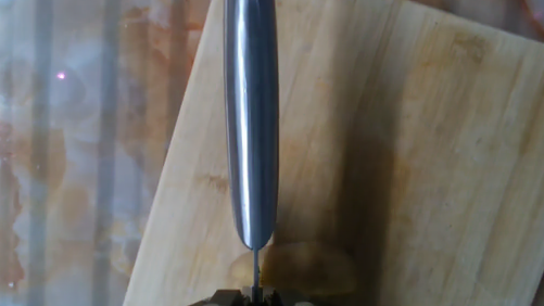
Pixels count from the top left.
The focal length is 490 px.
range to the spot at pixel (336, 294): 29.5 centimeters
distance from the spot at pixel (91, 282) to the spot at pixel (186, 162): 10.1 centimeters
the spot at pixel (210, 155) z distance from camera: 28.4 centimeters
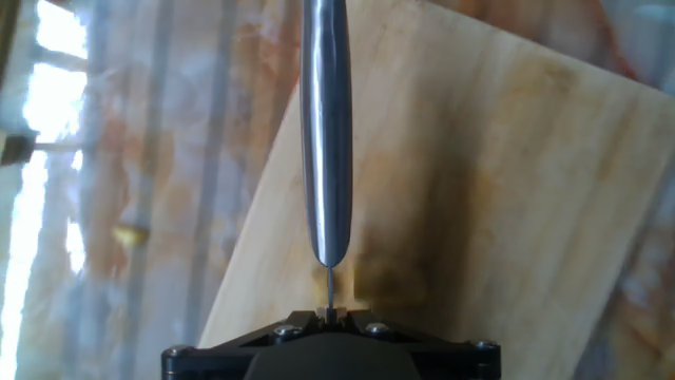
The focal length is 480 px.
range to the spot at pixel (521, 319): 30.8 centimeters
distance from the spot at pixel (548, 82) to the spot at pixel (576, 86): 1.7 centimeters
the spot at pixel (548, 82) z distance from camera: 29.4 centimeters
